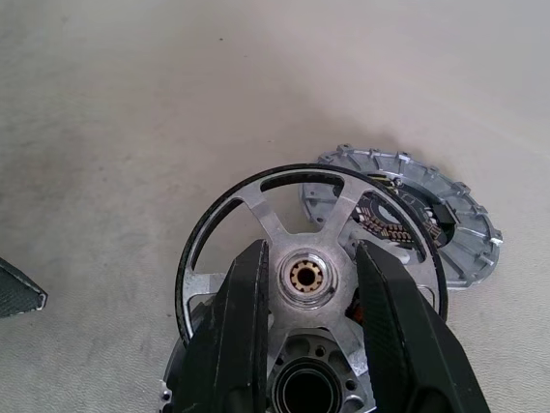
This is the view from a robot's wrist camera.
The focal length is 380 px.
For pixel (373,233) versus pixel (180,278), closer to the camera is pixel (180,278).
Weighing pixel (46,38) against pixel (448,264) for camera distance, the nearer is pixel (448,264).
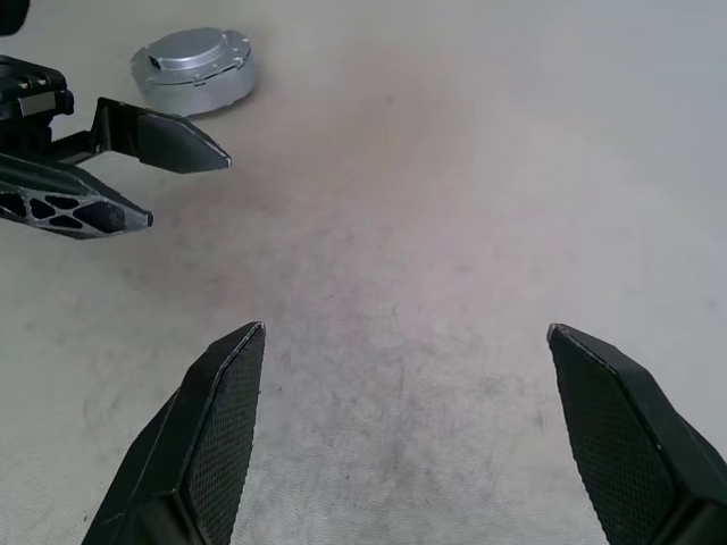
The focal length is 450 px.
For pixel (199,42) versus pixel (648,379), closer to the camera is pixel (648,379).
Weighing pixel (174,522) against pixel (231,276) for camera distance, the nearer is pixel (174,522).
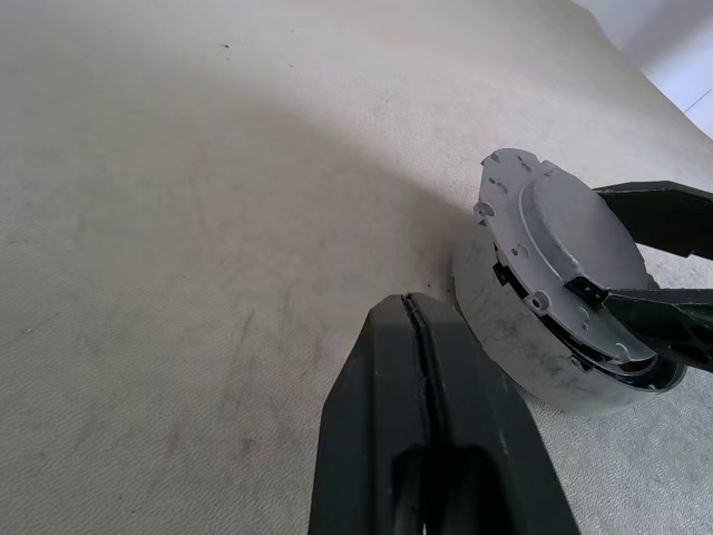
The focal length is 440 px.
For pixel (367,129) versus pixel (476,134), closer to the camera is pixel (367,129).
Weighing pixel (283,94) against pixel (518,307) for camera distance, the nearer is pixel (518,307).
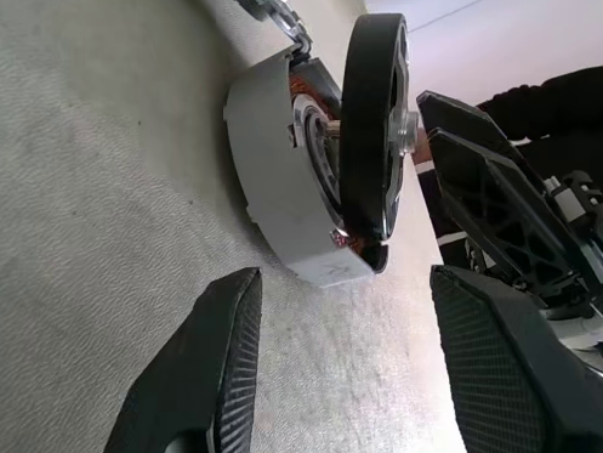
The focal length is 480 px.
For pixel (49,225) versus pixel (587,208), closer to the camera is pixel (49,225).
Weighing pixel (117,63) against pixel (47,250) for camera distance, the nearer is pixel (47,250).
